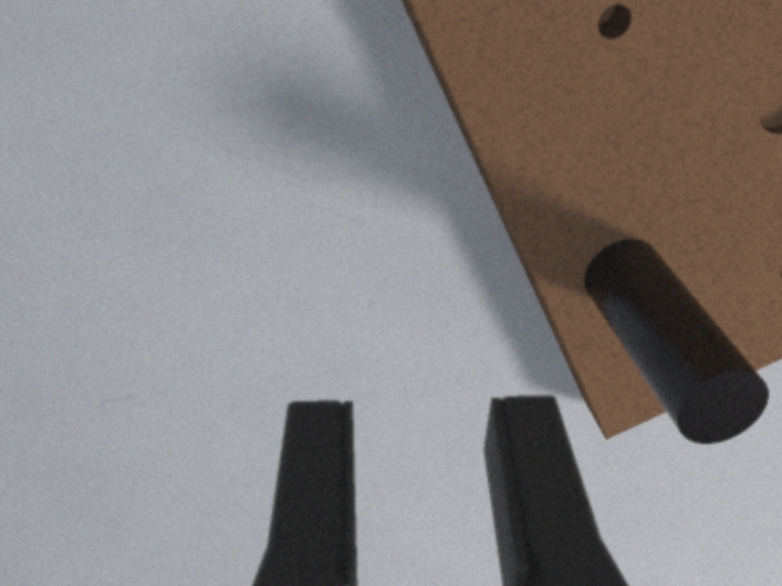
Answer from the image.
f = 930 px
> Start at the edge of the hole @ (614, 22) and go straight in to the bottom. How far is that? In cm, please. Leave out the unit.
0.9
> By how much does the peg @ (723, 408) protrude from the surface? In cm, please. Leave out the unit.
4.9
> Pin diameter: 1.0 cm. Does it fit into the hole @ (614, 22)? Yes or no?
No
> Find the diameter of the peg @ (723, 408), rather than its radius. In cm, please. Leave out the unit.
1.8
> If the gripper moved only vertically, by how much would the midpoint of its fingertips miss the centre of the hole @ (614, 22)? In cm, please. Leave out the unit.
6.3
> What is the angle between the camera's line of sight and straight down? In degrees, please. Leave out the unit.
36
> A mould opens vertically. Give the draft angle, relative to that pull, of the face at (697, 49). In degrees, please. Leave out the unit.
90
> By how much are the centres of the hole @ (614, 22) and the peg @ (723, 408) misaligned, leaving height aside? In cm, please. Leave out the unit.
6.0
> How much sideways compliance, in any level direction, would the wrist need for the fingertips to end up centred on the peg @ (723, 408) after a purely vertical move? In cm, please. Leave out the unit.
6.9
